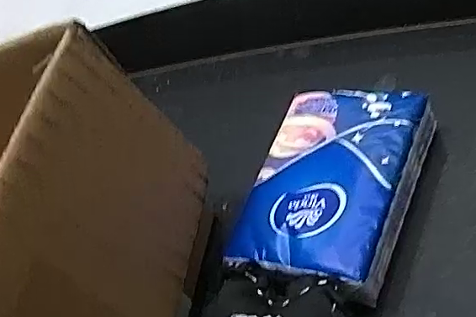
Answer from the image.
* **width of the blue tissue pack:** 47 mm
